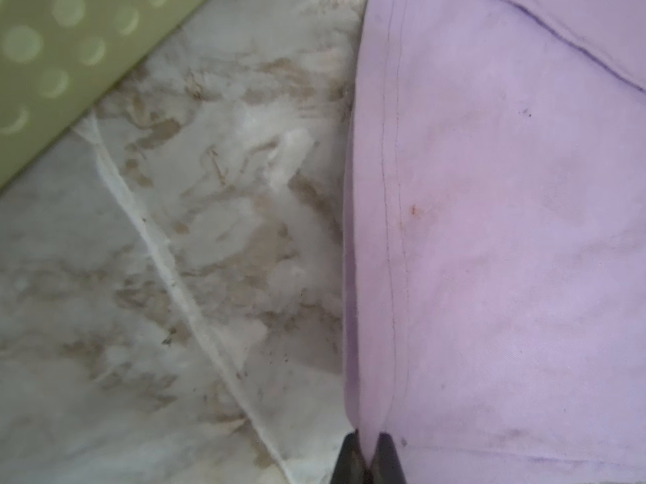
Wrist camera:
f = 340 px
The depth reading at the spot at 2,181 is 0.124 m.
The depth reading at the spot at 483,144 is 0.165 m.
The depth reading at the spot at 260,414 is 0.129 m.
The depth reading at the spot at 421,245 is 0.150 m.
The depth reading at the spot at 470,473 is 0.137 m.
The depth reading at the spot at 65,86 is 0.120 m.
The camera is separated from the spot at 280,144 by 0.150 m.
